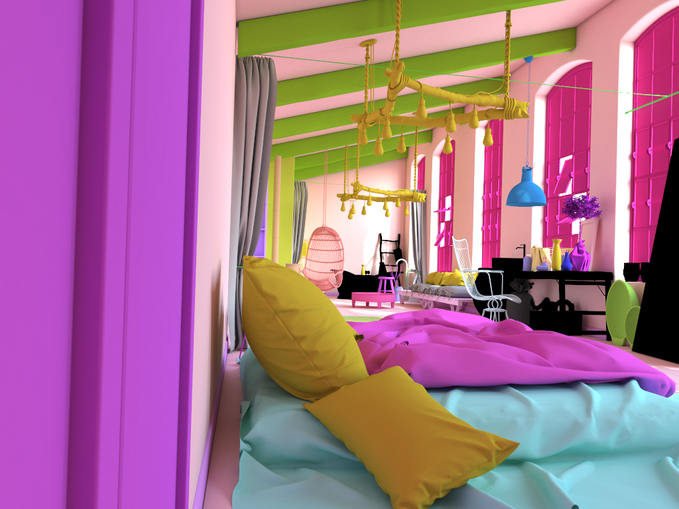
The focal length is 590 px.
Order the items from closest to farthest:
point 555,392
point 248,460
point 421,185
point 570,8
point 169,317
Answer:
point 169,317
point 248,460
point 555,392
point 570,8
point 421,185

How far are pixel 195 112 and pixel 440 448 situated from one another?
131 cm

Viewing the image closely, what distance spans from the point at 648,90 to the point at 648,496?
19.9ft

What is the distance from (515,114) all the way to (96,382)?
5775mm

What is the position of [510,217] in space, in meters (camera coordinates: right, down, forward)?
(2.83, -0.73, 9.76)

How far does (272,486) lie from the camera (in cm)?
205

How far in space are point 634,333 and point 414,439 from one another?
5.23 metres

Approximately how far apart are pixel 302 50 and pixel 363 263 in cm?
986

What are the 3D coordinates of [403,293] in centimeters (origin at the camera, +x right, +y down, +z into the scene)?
(142, 72, 1301)

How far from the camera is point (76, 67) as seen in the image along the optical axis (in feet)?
1.44

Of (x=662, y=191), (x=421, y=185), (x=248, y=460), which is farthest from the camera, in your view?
(x=421, y=185)

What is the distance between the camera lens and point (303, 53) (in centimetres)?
647

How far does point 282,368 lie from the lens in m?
2.42

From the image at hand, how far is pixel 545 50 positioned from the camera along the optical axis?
25.9 feet

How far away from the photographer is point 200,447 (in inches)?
73.4

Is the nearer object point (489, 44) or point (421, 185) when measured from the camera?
point (489, 44)

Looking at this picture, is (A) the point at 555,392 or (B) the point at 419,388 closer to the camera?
(B) the point at 419,388

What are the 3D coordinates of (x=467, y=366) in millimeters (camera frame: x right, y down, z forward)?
(579, 479, 2666)

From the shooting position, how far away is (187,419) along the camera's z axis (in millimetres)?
1286

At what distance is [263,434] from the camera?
2212mm

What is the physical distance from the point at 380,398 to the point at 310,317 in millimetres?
451

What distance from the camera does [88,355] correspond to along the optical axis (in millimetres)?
453

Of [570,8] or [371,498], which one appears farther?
[570,8]
